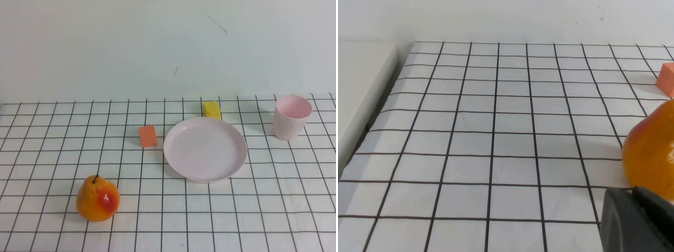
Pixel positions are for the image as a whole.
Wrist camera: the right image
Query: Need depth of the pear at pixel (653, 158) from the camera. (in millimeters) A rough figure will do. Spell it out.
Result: Two hundred ninety-eight millimetres
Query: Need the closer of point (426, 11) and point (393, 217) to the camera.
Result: Point (393, 217)
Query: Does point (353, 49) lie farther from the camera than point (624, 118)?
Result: Yes
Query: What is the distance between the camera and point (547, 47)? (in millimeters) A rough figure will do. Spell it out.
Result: Six hundred eight millimetres
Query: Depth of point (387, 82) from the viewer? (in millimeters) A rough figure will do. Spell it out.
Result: Five hundred thirty-four millimetres
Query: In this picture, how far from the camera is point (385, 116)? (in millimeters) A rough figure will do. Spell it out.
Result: Four hundred twenty-nine millimetres
